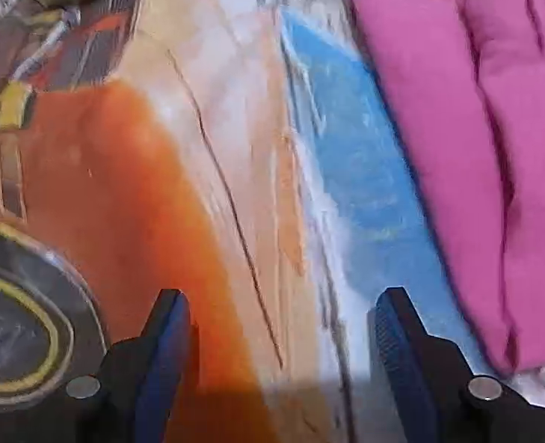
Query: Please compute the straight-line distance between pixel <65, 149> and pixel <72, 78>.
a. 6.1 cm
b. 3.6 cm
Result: a
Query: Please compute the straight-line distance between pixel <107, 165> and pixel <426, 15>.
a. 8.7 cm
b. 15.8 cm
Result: b
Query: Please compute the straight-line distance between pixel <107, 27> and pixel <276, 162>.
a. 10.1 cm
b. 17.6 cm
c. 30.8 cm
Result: b
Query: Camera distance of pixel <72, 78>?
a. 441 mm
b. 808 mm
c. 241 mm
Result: c
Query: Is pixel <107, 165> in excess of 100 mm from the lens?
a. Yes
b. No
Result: a
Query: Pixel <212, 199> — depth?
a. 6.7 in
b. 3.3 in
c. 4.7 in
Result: a
